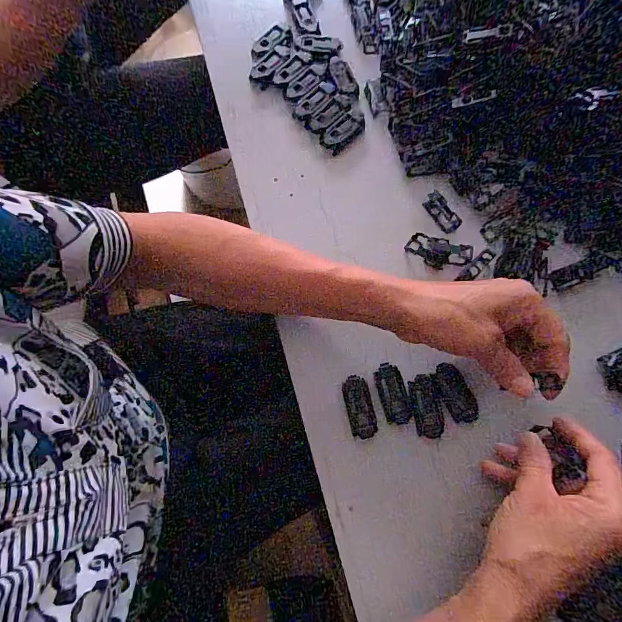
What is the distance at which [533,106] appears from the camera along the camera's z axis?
33.2cm

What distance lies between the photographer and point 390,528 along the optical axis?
293 millimetres

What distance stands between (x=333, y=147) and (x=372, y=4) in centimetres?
18.3

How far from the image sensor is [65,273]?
0.235 m

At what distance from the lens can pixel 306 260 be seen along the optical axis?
0.913 feet

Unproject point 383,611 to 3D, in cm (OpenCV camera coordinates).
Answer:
(5.4, 22.2, 27.5)

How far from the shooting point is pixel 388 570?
0.284 meters

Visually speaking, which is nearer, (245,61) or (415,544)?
(415,544)

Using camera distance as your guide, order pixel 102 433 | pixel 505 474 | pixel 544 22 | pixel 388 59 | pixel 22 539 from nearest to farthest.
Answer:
pixel 22 539 → pixel 102 433 → pixel 505 474 → pixel 544 22 → pixel 388 59

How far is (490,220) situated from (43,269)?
35.8 cm

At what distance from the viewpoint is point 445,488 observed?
29.8cm

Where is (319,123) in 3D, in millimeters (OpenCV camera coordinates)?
(8, -191, 379)

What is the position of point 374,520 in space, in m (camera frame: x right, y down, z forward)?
(0.050, 0.167, 0.297)

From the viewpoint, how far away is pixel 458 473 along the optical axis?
0.985ft

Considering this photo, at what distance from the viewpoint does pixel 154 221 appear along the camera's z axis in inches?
11.28

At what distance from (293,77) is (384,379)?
321 millimetres

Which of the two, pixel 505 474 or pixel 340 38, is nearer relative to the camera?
pixel 505 474

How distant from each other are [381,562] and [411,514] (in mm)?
41

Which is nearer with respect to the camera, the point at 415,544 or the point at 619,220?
the point at 415,544

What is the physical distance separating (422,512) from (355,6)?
51.2 centimetres

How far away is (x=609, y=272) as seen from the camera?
1.097 ft

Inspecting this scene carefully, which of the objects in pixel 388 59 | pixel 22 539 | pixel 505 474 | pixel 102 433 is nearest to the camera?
pixel 22 539

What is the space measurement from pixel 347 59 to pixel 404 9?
0.087 meters
